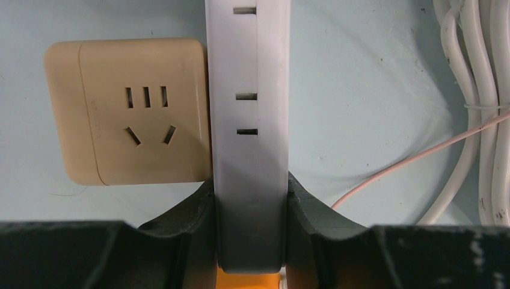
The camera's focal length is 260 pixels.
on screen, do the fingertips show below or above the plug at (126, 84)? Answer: Below.
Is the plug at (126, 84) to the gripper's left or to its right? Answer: Left.
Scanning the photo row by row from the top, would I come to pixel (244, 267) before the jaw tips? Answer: No.
